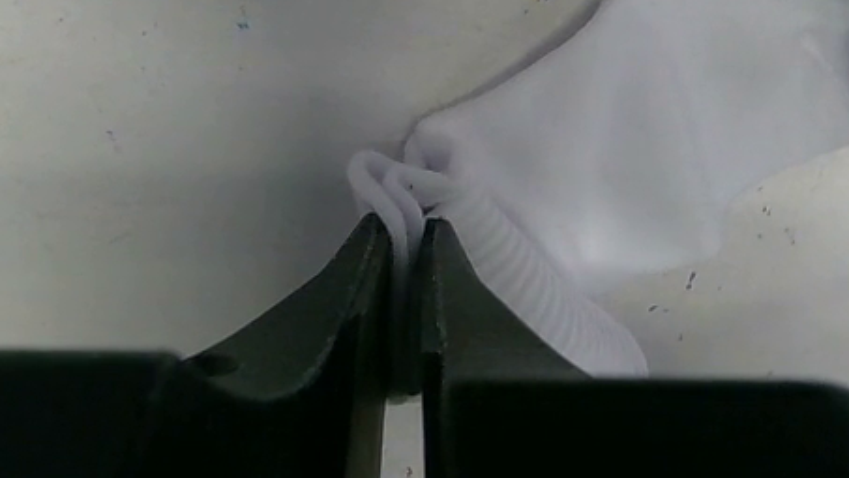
How far is the plain white ankle sock seen at (x=705, y=102) in front of your fingers, counting only the gripper's forward direction?
Answer: 5.4 cm
What's the lateral misalignment of the plain white ankle sock seen at (x=705, y=102) relative to the jaws?
Answer: 7.7 cm right
